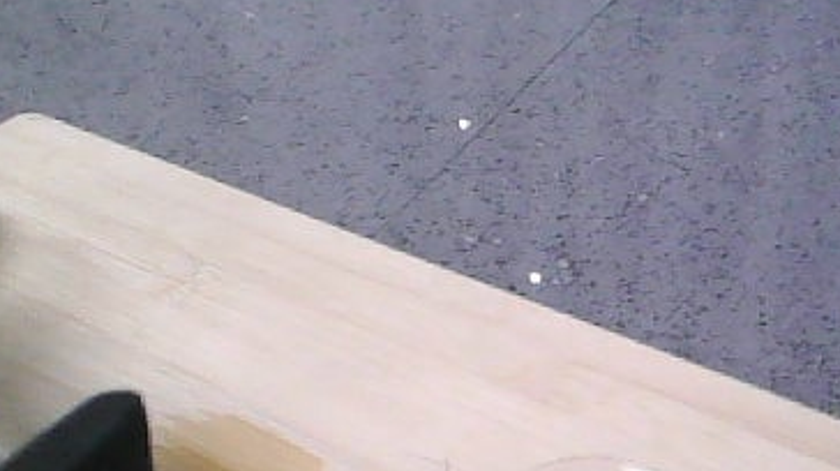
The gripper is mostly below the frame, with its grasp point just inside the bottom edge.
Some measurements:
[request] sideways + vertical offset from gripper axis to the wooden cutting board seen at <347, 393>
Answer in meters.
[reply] left 0.055 m; down 0.109 m
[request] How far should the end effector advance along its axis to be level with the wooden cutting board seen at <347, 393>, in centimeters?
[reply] 18.6 cm
